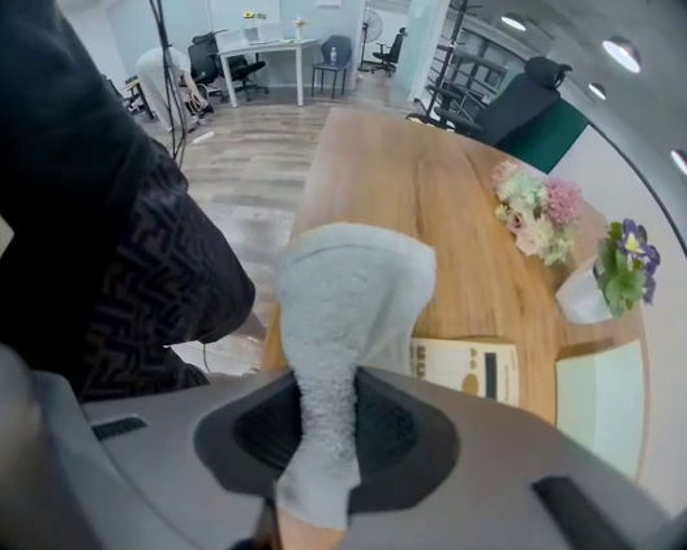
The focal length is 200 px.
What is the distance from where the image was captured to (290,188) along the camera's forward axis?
132.9cm

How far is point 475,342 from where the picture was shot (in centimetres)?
17.6

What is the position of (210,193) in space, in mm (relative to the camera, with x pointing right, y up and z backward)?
(-1032, 631, -1273)

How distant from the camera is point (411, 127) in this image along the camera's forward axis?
0.352 meters

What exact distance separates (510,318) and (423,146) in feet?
1.059

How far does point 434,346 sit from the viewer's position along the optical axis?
0.569 feet

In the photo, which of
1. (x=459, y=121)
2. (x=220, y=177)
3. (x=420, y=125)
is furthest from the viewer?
(x=220, y=177)

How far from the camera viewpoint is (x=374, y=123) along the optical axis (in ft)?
1.134

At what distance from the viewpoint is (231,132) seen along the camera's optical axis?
1.687 metres

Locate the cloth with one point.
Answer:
[346, 297]

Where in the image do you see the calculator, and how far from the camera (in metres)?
[469, 368], 0.165 metres

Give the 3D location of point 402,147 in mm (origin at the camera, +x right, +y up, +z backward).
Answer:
(108, 227, -309)

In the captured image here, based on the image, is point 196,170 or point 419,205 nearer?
point 419,205

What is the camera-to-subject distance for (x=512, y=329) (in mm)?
187

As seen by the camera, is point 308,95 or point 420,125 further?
point 308,95

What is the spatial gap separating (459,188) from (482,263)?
137 mm

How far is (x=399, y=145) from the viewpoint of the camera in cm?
31.3

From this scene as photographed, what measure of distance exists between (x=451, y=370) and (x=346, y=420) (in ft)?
0.400

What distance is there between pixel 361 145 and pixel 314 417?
0.371m
